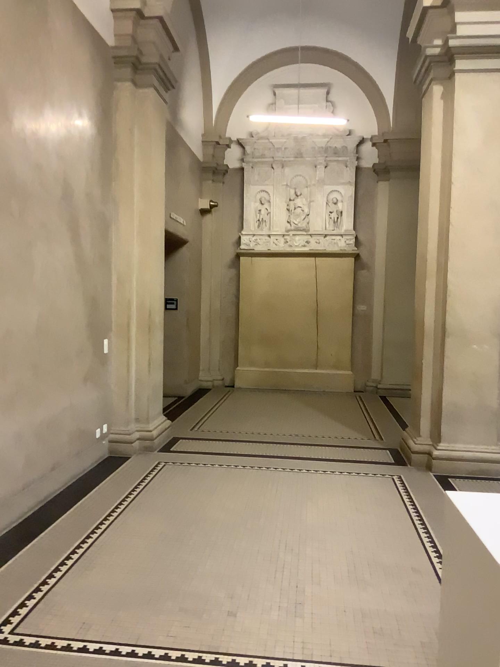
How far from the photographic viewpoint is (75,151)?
16.4 feet

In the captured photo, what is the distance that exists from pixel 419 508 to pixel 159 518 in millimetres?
2031

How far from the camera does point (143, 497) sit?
445 cm

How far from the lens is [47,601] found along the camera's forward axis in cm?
296

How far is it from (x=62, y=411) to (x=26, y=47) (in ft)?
9.46

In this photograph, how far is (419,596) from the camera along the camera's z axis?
3094 millimetres

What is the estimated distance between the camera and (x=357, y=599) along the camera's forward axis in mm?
3043

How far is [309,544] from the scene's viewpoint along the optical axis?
12.1 ft

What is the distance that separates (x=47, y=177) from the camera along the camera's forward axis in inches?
174

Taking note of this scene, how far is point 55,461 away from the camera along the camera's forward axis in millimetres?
4680

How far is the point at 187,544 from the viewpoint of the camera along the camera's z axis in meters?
3.64

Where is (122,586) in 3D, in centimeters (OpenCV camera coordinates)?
(-71, 146, 311)

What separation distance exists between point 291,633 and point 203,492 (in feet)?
6.45

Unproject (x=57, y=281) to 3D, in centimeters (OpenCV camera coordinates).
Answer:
(-160, -37, 462)

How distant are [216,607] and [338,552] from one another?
39.5 inches

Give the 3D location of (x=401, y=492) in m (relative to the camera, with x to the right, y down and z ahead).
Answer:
(1.31, 1.43, 4.75)
